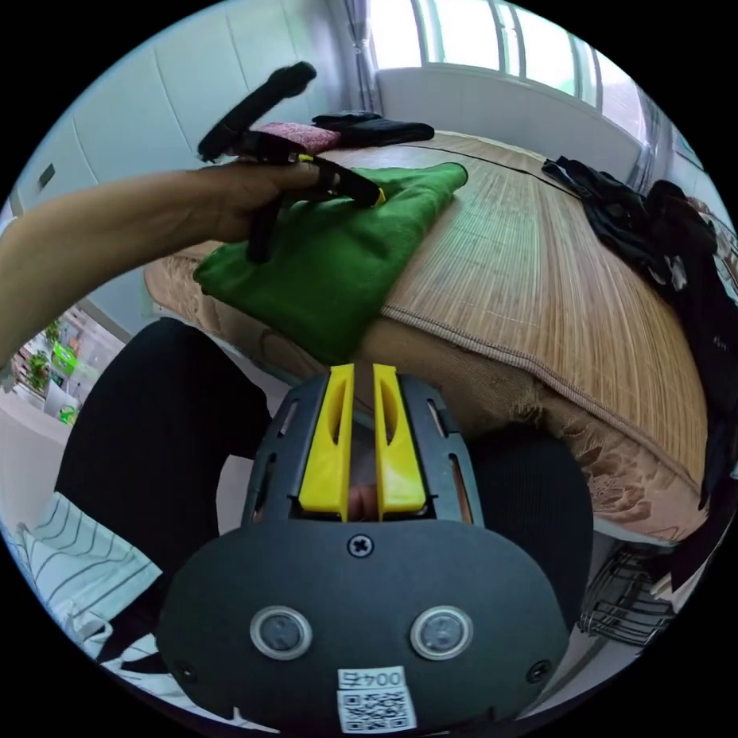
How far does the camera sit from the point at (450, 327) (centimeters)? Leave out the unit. 19.3
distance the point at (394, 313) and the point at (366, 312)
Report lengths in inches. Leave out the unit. 1.1
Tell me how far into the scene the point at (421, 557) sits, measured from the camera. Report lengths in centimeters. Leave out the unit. 4.0
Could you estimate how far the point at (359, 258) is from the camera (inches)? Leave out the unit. 8.5
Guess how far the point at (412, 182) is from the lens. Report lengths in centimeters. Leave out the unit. 28.2
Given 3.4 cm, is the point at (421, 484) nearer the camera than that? no
